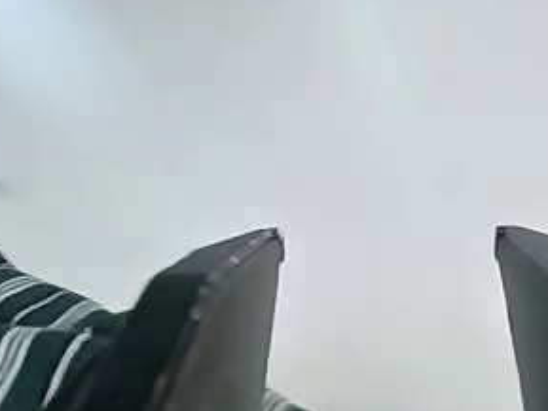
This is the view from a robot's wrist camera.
Relative to the camera, the surface at (234,398) sits at a depth of 8 centimetres.
The distance from the camera to the surface at (219,277) comes out to 8 centimetres.
The estimated depth of the surface at (503,249) from the camera is 9 centimetres.
The estimated distance from the surface at (234,398) to the surface at (287,400) is 8 centimetres.
A straight line from the surface at (503,249) to the surface at (169,303) would be 6 centimetres long.
Of the surface at (65,277) and the surface at (287,400), the lower depth value goes to the surface at (287,400).
